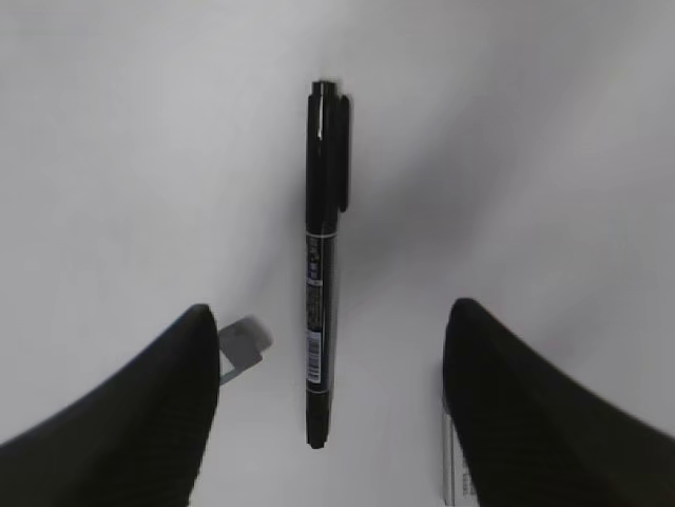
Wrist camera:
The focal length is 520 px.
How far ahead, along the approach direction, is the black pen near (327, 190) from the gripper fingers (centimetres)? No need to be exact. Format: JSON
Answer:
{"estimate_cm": 6}
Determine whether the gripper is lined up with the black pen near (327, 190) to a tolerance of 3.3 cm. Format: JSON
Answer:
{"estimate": true}
